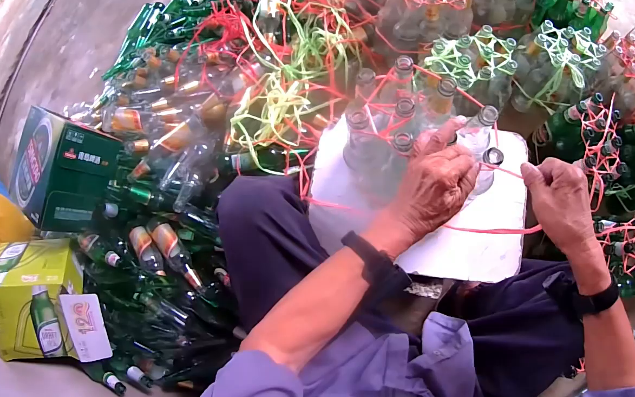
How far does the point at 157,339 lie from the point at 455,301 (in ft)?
2.60

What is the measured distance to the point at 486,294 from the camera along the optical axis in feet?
2.03

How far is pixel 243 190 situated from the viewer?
436 millimetres

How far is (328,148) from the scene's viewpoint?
2.303ft

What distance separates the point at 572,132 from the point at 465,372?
0.64 meters

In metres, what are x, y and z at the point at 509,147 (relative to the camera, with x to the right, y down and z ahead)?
(0.392, -0.108, 0.600)

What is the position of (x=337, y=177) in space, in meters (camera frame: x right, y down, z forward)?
(0.041, -0.042, 0.681)

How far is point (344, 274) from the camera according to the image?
363 mm

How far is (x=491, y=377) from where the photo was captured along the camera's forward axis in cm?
38.9

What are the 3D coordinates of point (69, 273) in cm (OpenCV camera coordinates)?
(-65.8, 18.4, 67.8)

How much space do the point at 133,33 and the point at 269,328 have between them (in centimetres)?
143.2

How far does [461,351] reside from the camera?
42.3 centimetres

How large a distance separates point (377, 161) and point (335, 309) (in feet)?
0.83

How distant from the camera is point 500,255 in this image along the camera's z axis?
1.955ft

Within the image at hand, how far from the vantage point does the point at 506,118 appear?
2.871 feet

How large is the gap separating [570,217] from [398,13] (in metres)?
0.75

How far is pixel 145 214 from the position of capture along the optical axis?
2.851ft
